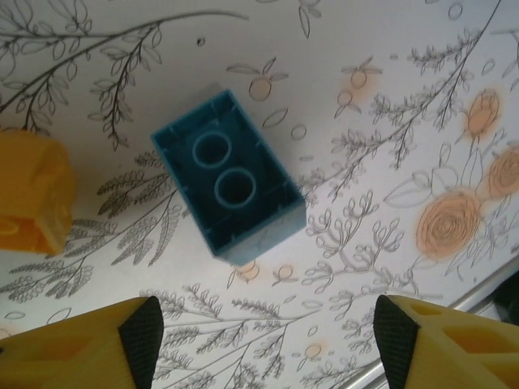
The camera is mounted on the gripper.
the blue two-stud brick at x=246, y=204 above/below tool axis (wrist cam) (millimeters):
28 up
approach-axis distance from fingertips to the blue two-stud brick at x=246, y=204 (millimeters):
15
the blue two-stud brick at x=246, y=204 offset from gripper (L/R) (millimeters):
7 left
